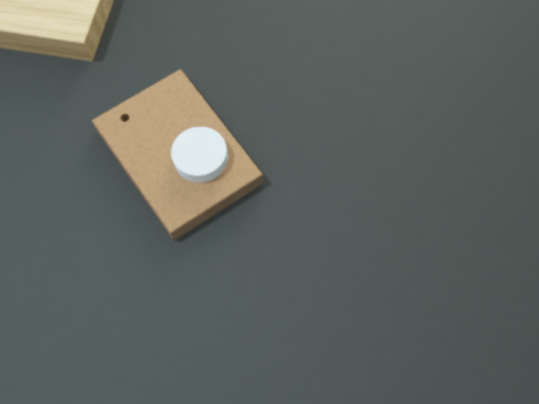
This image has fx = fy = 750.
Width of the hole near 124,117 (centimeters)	0.5
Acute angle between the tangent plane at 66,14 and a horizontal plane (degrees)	0
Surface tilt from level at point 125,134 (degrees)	0
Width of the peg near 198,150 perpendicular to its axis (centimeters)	2.8
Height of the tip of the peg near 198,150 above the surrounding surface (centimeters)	0.8
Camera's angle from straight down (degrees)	25
